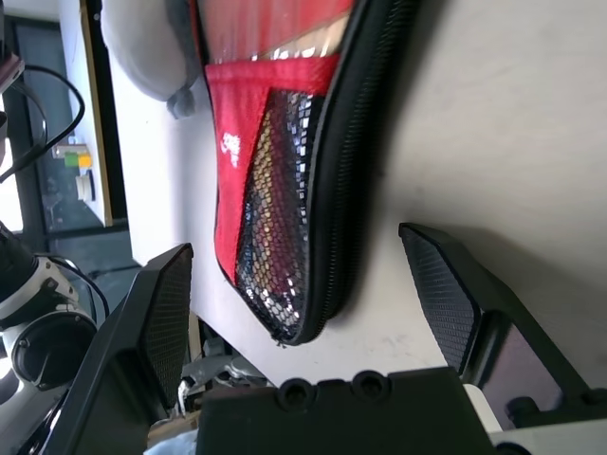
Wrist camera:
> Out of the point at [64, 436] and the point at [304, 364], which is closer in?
the point at [64, 436]
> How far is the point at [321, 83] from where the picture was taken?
13.7 centimeters
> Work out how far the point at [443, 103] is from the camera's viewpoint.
12.4 centimeters
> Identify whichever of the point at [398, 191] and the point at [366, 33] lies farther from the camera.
the point at [398, 191]
